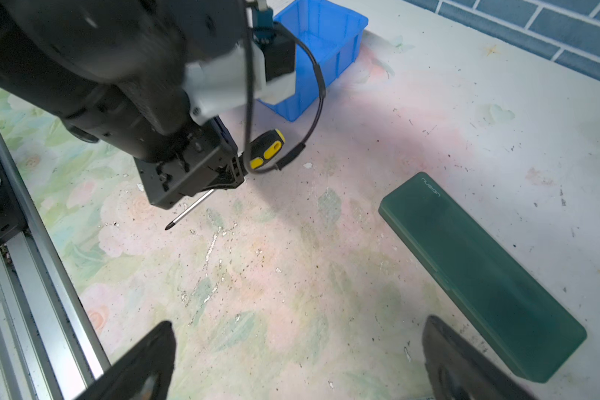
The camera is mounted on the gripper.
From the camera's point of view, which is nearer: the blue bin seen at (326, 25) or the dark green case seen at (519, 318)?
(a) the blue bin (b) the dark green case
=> b
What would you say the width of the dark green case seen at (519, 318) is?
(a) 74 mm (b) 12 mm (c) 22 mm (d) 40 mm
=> a
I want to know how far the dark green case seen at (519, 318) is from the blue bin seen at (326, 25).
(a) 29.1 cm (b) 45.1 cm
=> b
